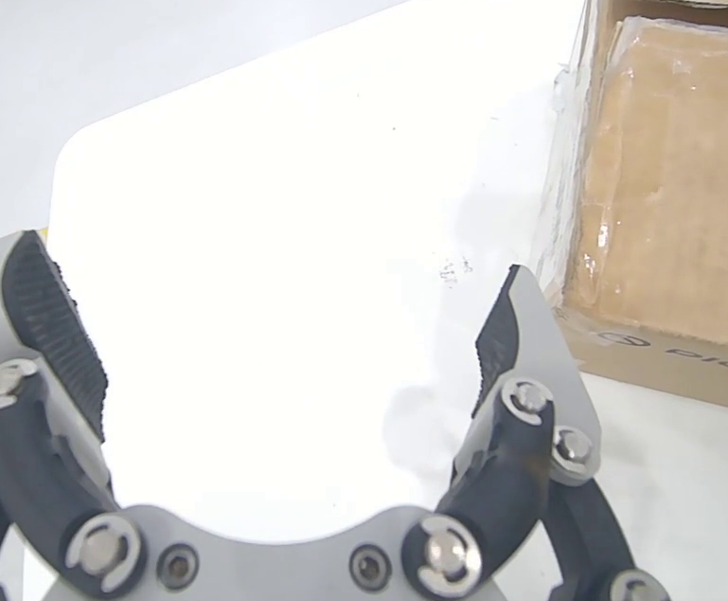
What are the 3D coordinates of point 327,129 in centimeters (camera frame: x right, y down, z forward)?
(-3.3, -16.0, 41.5)

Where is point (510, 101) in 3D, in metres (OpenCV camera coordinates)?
(0.123, -0.166, 0.388)

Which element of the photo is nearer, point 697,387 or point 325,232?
point 697,387

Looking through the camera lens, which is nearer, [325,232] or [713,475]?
[713,475]

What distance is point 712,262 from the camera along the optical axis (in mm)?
178

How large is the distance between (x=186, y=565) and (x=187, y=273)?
1.226 feet

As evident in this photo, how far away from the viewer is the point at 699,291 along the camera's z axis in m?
0.18

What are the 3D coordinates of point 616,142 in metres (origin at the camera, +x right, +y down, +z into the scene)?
(0.098, -0.061, 0.186)

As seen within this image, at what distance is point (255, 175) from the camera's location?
418 millimetres

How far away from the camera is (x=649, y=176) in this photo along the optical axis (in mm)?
184

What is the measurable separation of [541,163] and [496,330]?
0.953ft

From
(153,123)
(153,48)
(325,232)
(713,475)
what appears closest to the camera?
(713,475)

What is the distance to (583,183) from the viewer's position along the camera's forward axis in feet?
0.62

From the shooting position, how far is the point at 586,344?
241 mm

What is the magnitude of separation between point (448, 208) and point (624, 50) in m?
0.20

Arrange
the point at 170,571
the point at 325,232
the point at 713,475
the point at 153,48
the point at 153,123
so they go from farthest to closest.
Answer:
the point at 153,48
the point at 153,123
the point at 325,232
the point at 713,475
the point at 170,571

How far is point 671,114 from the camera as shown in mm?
183

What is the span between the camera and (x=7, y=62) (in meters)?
1.48

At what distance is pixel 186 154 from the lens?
1.448 feet

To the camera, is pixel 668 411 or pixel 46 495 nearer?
pixel 46 495

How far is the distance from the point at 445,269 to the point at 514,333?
0.25 meters

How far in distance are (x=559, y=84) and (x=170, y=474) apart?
17.39 inches

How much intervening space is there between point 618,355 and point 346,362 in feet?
0.60
